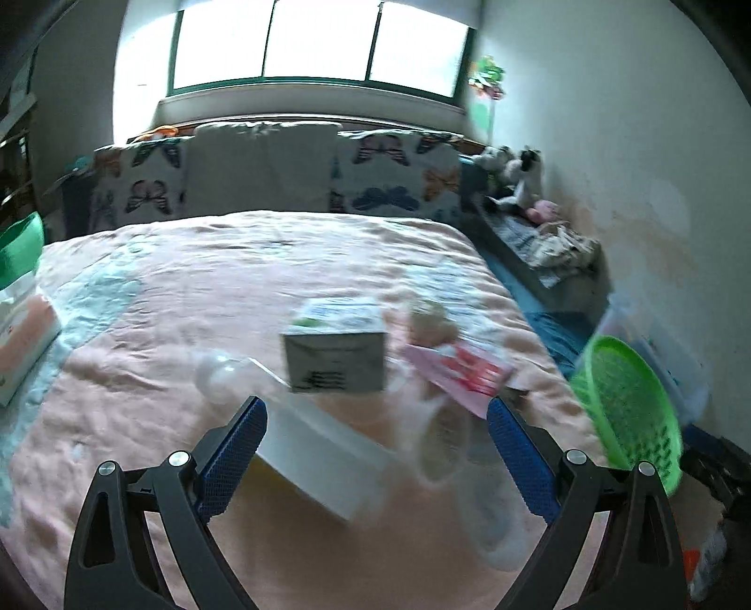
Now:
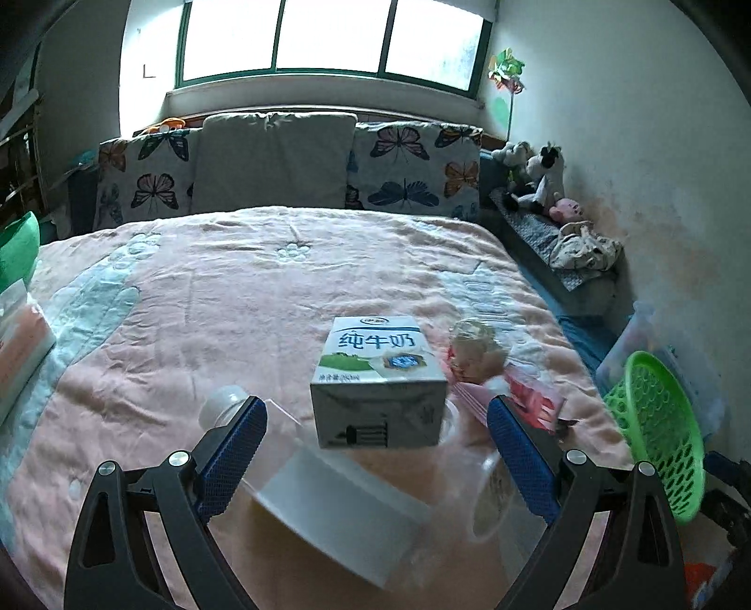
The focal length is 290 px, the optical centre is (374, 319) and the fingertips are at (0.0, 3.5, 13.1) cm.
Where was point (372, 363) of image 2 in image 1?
[331, 324]
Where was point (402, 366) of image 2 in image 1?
[354, 324]
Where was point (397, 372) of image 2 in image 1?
[350, 327]
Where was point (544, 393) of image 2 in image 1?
[492, 361]
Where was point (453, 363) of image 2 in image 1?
[411, 337]
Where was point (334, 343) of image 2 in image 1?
[304, 313]
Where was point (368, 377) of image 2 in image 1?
[326, 330]
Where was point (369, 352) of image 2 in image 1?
[330, 317]
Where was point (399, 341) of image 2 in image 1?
[355, 310]
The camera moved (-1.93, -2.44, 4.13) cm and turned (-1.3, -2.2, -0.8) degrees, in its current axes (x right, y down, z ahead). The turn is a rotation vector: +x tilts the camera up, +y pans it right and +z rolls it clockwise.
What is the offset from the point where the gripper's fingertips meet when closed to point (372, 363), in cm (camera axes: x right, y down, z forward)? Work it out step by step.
In image 1: (331, 324)
Lens distortion: small
Without the rotation = (331, 324) rotated by (1.3, 2.2, 0.8) degrees = (342, 317)
Parallax in y = 317 − 363 = -46 px
Pixels from centre = 317 − 319 = -2 px
Depth = (focal length × move down − pixels from centre × move ahead) ÷ parallax = (290 × (-2.44) − (-2) × 4.13) ÷ (-46) = (-707.6 − (-8.26)) ÷ (-46) = -699.34 ÷ (-46) = 15.2 cm
Right of the camera = (x − centre x) × depth ÷ focal length = (372 − 374) × 15.2 ÷ 290 = -0.1 cm
Down from the camera = (y − centre y) × depth ÷ focal length = (363 − 319) × 15.2 ÷ 290 = 2.3 cm
Offset = (right, down, depth) − fingertips = (-0.1, 2.3, 15.2) − (0.0, 3.5, 13.1) = (-0.1, -1.2, 2.1) cm
Would the fingertips close on that exact spot? no
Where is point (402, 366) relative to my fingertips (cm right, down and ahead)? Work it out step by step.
In image 1: (354, 324)
Lens distortion: small
Without the rotation = (354, 324) rotated by (1.3, 2.2, 0.8) degrees = (365, 317)
Parallax in y = 317 − 366 = -49 px
Pixels from centre = 317 − 319 = -2 px
Depth = (focal length × move down − pixels from centre × move ahead) ÷ parallax = (290 × (-2.44) − (-2) × 4.13) ÷ (-49) = (-707.6 − (-8.26)) ÷ (-49) = -699.34 ÷ (-49) = 14.3 cm
Right of the camera = (x − centre x) × depth ÷ focal length = (402 − 374) × 14.3 ÷ 290 = 1.4 cm
Down from the camera = (y − centre y) × depth ÷ focal length = (366 − 319) × 14.3 ÷ 290 = 2.3 cm
Offset = (right, down, depth) − fingertips = (1.4, 2.3, 14.3) − (0.0, 3.5, 13.1) = (1.4, -1.2, 1.2) cm
Would the fingertips close on that exact spot? maybe
